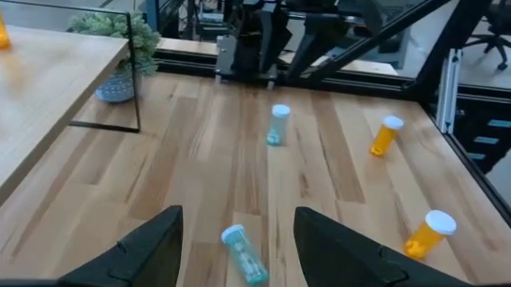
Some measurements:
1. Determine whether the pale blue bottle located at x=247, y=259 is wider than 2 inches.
no
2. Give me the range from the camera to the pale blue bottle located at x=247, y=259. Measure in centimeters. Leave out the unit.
32.2
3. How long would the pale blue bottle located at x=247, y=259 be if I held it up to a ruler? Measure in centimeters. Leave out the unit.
6.6
